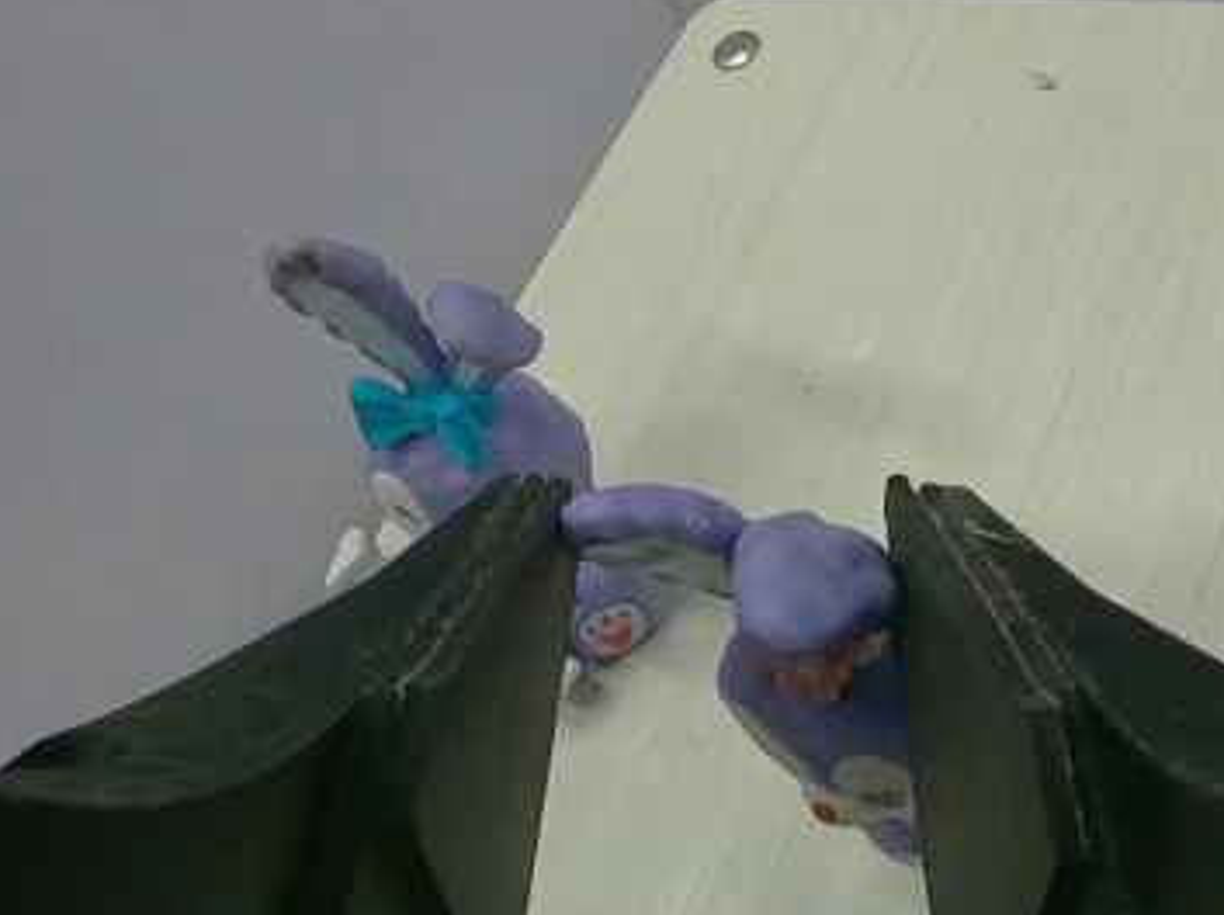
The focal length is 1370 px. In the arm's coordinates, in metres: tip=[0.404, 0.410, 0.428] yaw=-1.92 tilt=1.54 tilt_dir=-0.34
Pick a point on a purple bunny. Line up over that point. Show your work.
Purple bunny: at (452, 414)
Going straight down, the gripper lands at: (931, 696)
Offset right in the picture: about -0.050 m
Offset up in the picture: about 0.030 m
Picture right, in the arm's axes = (cos(yaw), sin(yaw)) = (cos(-1.92), sin(-1.92)) = (-0.342, -0.940)
Picture up, in the arm's axes = (-sin(yaw), cos(yaw)) = (0.940, -0.342)
Move = offset right * picture right + offset up * picture up = -0.050 * (-0.342, -0.940) + 0.030 * (0.940, -0.342) = (0.045, 0.037) m
Goal = tip + move = (0.404, 0.410) + (0.045, 0.037) = (0.449, 0.447) m
Distance to move = sqrt(0.045^2 + 0.037^2) = 0.058 m
Lined up before the move (within 0.02 m)? 0.058 >= 0.02, so no
